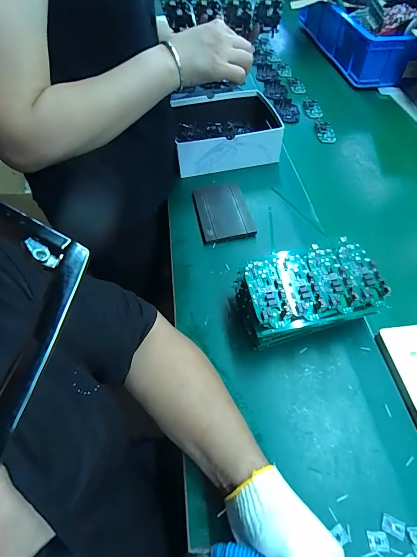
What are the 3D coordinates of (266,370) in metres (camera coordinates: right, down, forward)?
(0.083, 0.128, 0.476)

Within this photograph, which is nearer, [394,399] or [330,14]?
[394,399]

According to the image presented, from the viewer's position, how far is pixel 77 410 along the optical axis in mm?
298

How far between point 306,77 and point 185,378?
1.15 meters

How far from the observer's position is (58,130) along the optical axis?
35.0 centimetres

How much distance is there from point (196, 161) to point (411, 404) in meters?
0.56

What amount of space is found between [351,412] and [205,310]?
0.24m

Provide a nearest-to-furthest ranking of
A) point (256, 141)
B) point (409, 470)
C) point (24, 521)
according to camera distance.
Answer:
point (24, 521) < point (409, 470) < point (256, 141)

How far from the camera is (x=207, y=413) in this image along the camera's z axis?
38.2 centimetres

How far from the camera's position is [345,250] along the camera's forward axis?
1.576 ft

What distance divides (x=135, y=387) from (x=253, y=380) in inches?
6.38

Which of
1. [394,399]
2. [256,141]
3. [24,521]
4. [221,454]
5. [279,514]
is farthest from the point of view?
[256,141]

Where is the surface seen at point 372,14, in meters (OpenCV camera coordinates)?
(0.493, -0.792, 0.905)

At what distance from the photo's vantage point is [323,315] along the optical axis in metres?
0.44

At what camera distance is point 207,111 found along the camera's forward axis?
772mm

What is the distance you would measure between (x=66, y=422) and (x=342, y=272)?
0.38m

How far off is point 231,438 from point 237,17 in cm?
59.3

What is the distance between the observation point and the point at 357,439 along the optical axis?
429 millimetres

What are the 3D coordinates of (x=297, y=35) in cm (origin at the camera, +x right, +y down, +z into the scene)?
(34.5, -93.9, 118.1)

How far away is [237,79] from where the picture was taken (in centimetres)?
38.6

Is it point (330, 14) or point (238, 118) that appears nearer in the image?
point (238, 118)

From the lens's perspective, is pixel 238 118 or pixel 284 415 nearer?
pixel 284 415

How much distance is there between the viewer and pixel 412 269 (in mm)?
889
